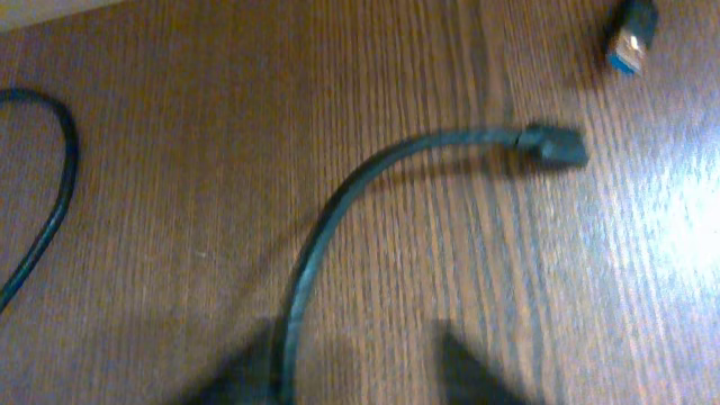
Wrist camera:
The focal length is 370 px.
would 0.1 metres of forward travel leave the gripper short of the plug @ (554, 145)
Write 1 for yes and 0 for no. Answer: 0
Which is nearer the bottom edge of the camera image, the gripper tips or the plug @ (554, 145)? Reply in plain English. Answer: The gripper tips are closer to the bottom edge than the plug @ (554, 145).
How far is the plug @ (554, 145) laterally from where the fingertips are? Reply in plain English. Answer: The side-to-side move that centers the gripper on the plug @ (554, 145) is 0.075 metres right.
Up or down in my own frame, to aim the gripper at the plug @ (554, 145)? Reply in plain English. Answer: For pointing at the plug @ (554, 145), the required vertical shift in the end effector's frame is up.
